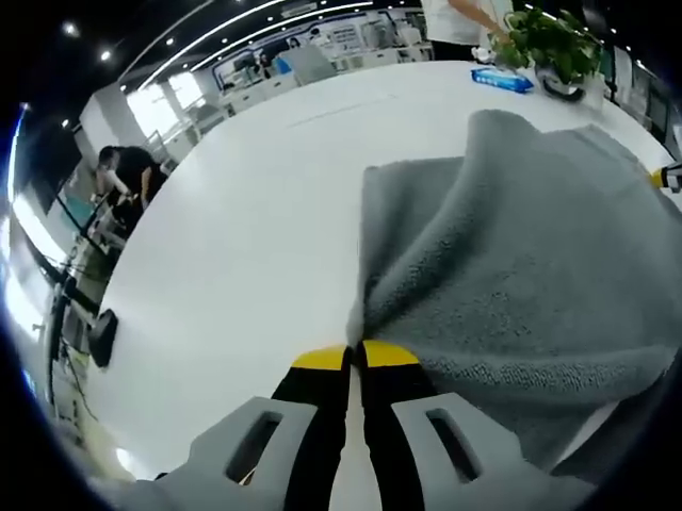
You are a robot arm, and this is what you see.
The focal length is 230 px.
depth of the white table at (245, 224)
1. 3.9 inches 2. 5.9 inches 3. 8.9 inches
3. 8.9 inches
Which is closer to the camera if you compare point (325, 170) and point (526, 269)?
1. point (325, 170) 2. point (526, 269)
2. point (526, 269)
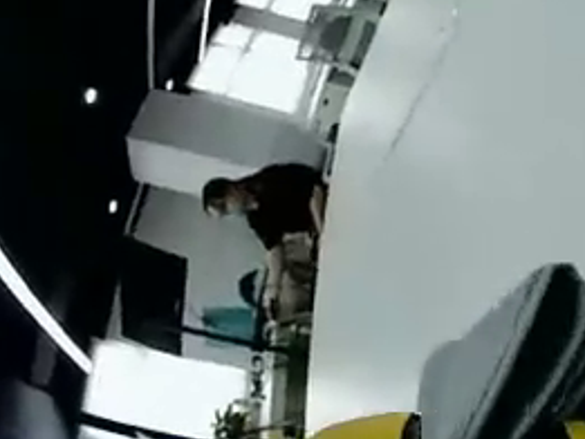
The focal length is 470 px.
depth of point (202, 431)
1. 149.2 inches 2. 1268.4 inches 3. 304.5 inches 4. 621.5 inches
1. 149.2 inches
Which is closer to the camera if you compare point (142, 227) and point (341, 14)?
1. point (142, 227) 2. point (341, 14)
2. point (341, 14)
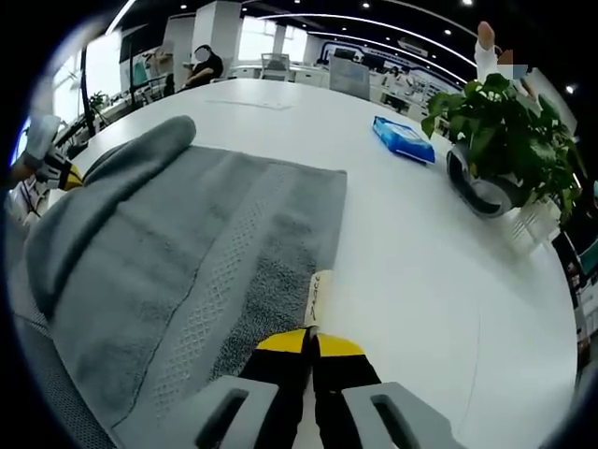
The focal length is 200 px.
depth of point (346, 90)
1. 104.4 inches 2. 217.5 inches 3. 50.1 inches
3. 50.1 inches
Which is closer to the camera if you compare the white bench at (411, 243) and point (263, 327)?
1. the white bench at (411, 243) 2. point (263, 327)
2. point (263, 327)
